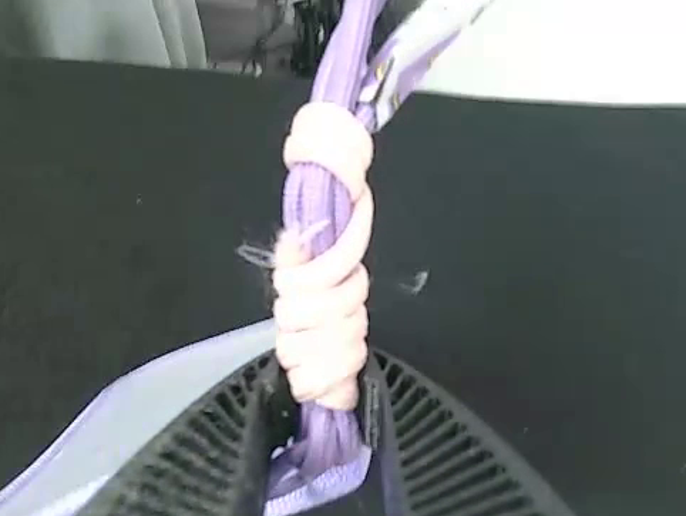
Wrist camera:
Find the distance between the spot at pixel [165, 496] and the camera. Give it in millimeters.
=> 92
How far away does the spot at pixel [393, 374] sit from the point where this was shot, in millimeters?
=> 124
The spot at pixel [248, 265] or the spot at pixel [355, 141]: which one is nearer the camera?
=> spot at pixel [355, 141]
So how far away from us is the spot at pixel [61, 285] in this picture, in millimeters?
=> 360
